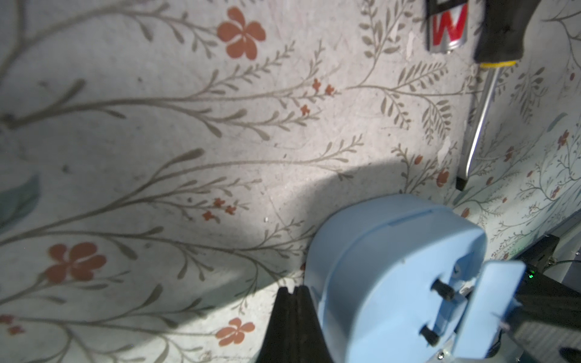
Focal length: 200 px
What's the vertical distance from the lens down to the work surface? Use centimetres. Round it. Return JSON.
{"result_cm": 7}
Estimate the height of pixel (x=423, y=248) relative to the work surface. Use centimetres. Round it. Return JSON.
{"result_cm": 3}
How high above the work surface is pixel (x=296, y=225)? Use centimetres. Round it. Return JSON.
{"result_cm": 0}
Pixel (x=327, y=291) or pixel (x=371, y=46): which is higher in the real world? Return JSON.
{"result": "pixel (x=327, y=291)"}
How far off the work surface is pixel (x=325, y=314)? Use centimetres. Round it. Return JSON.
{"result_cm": 2}
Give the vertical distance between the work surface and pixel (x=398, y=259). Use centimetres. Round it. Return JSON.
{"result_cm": 3}
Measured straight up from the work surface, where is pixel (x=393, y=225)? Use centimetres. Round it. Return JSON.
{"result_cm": 2}
